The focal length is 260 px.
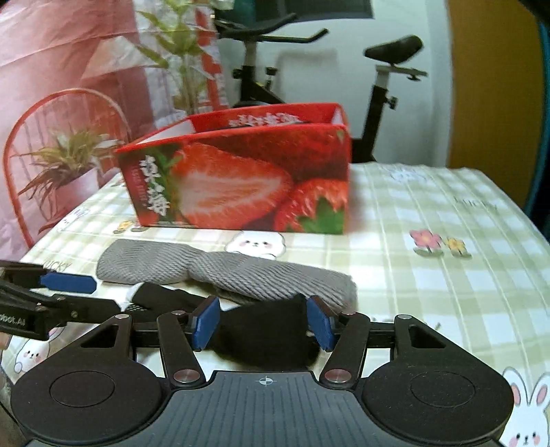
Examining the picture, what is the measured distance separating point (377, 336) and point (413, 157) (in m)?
1.33

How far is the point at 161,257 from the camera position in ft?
0.86

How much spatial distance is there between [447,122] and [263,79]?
0.80 m

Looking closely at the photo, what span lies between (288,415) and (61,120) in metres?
0.75

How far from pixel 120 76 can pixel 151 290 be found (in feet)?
2.33

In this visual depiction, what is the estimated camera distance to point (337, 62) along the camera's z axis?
3.287 ft

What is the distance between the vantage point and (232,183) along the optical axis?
288mm

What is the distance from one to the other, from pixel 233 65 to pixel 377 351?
132.5cm

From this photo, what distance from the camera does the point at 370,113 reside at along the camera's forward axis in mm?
849

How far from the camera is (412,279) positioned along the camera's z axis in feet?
0.71

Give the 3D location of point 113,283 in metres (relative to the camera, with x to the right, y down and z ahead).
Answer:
(-0.181, 0.053, 0.269)

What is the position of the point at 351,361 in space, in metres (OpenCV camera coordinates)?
(0.023, 0.032, 0.060)

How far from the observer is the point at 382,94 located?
0.78 metres

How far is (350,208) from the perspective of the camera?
1.122ft

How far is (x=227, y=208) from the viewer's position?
12.29 inches

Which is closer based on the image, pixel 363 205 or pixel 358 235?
pixel 358 235

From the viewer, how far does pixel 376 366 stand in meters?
0.15

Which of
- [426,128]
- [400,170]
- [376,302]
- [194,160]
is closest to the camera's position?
[376,302]

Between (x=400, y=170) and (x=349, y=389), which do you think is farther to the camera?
(x=400, y=170)

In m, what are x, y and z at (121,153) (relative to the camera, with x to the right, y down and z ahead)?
(-0.195, -0.119, 0.300)

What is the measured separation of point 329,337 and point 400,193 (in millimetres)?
346

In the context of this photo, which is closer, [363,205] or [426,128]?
[363,205]

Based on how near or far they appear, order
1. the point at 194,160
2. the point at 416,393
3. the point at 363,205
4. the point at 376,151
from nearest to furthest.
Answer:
the point at 416,393, the point at 194,160, the point at 363,205, the point at 376,151
